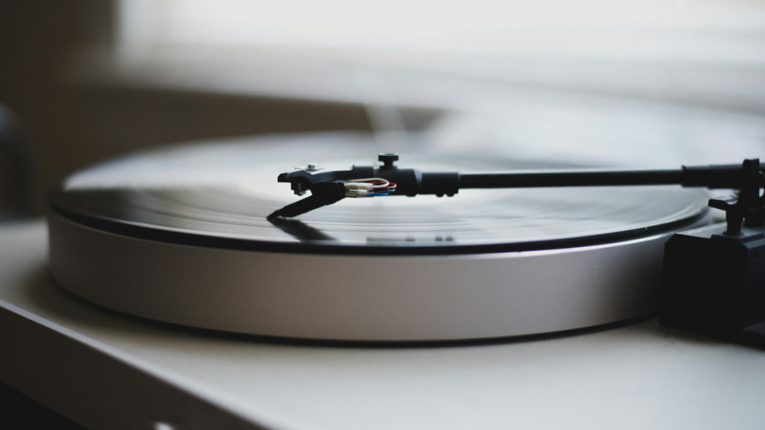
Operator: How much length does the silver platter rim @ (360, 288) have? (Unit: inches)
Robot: roughly 10.6in
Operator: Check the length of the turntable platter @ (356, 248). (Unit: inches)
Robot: roughly 11.9in
